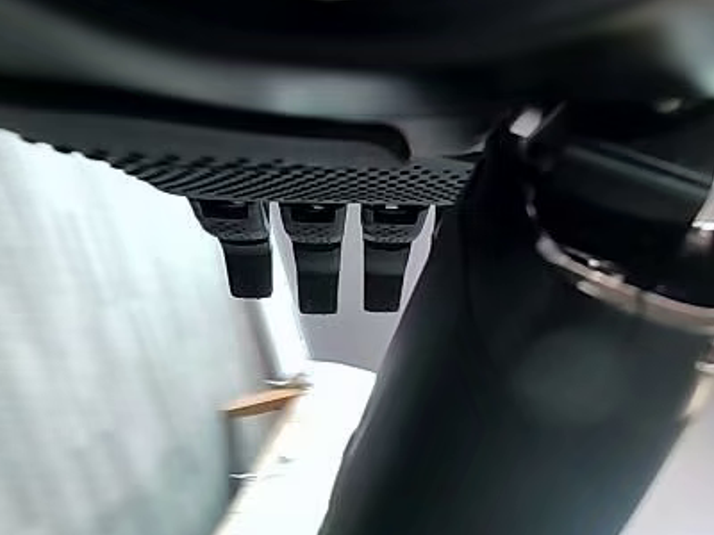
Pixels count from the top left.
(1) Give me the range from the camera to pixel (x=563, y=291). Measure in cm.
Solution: approx. 6 centimeters
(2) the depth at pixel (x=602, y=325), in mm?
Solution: approx. 60 millimeters
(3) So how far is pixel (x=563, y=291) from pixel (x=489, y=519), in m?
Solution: approx. 0.03 meters
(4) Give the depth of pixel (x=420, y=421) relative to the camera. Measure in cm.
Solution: approx. 7 centimeters
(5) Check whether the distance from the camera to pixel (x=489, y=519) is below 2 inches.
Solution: no
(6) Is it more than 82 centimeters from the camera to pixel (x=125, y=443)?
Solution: yes
